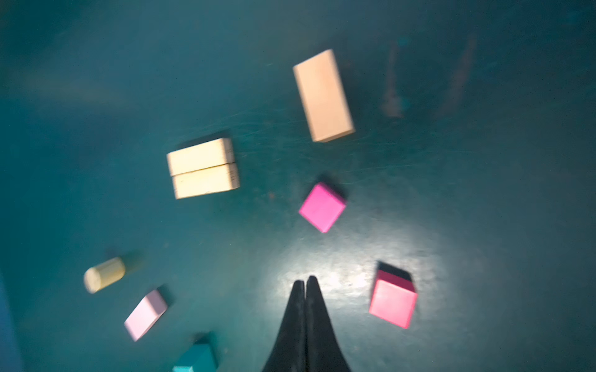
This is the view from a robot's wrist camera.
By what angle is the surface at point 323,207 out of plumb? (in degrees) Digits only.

88

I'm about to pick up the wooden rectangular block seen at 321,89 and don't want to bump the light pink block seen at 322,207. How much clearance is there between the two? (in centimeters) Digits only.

3.5

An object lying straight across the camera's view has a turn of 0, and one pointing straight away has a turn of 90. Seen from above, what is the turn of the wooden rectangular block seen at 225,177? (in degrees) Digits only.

11

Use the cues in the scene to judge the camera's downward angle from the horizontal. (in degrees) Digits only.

69

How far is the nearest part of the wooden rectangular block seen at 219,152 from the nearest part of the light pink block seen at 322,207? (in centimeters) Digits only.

8.7

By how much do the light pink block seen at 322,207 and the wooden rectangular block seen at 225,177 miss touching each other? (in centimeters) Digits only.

7.4

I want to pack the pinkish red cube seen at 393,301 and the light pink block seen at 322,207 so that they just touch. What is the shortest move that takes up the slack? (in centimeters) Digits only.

5.2

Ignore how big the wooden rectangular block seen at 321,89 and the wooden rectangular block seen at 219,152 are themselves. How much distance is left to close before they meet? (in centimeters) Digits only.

9.3

